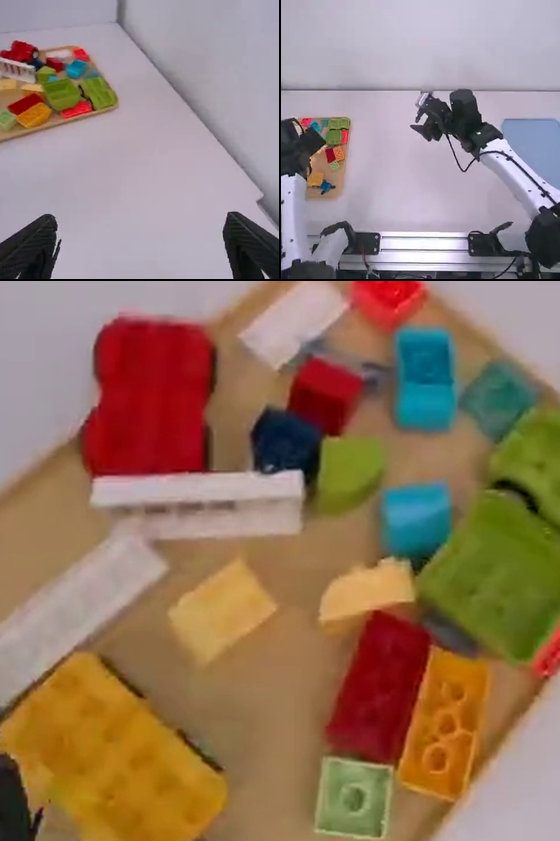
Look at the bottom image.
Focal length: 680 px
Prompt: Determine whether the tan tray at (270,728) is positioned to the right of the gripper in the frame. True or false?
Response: false

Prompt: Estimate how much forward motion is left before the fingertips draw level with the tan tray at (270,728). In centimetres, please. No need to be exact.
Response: 18 cm.

